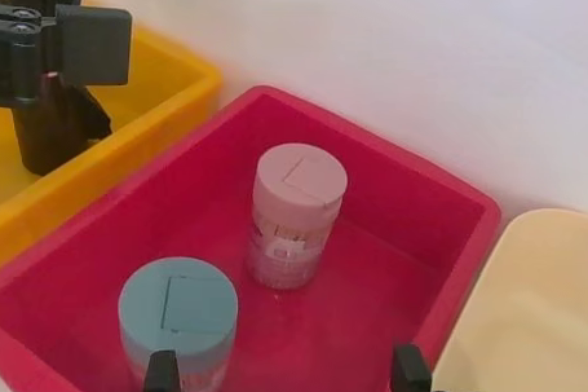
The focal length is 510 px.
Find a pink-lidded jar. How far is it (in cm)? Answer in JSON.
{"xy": [301, 183], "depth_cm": 27.2}
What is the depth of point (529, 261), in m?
0.320
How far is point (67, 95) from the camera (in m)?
0.310
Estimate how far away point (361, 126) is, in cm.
34.2
